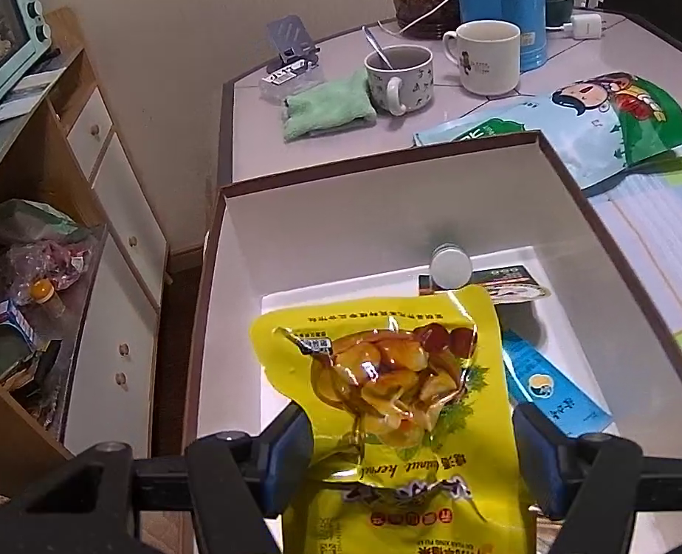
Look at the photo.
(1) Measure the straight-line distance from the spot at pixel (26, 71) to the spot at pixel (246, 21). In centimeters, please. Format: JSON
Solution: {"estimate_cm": 54.8}
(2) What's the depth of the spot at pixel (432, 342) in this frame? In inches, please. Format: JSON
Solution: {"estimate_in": 6.5}
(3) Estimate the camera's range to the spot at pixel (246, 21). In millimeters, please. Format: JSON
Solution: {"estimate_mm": 1238}
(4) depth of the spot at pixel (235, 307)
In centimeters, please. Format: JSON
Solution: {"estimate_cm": 38.7}
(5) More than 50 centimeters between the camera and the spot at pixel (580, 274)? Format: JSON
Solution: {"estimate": false}
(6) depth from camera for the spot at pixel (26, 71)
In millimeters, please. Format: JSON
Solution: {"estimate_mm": 1045}
